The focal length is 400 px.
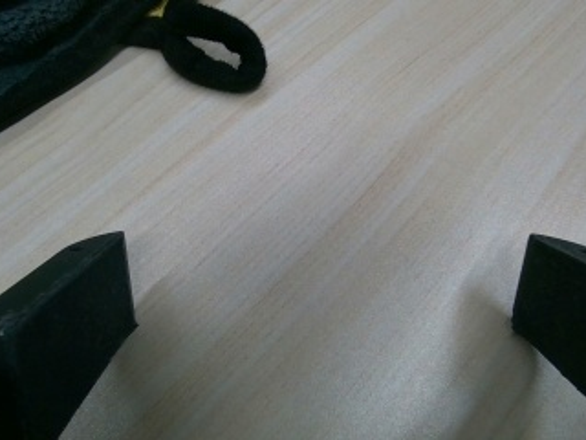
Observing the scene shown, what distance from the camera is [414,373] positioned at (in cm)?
9.5

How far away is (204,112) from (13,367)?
3.71 inches

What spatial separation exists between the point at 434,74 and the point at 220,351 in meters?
0.11

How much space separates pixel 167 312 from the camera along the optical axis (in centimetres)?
10.0

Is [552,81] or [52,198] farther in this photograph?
[552,81]

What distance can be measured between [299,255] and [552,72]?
4.44 inches

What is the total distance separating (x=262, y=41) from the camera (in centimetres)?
14.5

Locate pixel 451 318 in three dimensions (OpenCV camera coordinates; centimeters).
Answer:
(4.0, 2.5, 10.1)

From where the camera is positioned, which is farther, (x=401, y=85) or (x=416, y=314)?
(x=401, y=85)

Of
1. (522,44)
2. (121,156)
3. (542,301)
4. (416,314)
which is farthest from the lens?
(522,44)

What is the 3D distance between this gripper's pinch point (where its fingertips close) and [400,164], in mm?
36

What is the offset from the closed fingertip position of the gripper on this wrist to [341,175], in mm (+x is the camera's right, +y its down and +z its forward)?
(6, -21, 6)

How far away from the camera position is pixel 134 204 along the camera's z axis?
0.11 meters

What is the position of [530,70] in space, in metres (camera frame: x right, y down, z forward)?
(0.083, -0.052, 0.140)

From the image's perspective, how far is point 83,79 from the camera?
135mm

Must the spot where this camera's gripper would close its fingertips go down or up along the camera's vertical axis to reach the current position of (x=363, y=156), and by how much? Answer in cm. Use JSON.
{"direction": "up", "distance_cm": 2.7}

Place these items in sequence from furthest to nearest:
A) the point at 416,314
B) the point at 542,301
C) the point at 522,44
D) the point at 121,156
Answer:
the point at 522,44 > the point at 121,156 > the point at 416,314 > the point at 542,301

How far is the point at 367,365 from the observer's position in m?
0.10

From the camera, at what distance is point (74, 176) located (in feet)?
0.39

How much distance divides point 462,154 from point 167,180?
0.09 m

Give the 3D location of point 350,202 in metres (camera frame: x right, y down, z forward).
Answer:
(0.017, -0.005, 0.115)

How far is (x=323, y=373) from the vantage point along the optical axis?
0.310 ft

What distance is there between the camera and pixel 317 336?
0.322 ft

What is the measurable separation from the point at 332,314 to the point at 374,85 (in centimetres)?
8.0

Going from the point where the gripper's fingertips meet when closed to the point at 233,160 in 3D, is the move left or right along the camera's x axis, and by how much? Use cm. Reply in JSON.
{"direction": "left", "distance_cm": 2.6}

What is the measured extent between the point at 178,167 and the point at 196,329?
0.161 ft

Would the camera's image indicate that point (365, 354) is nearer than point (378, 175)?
Yes
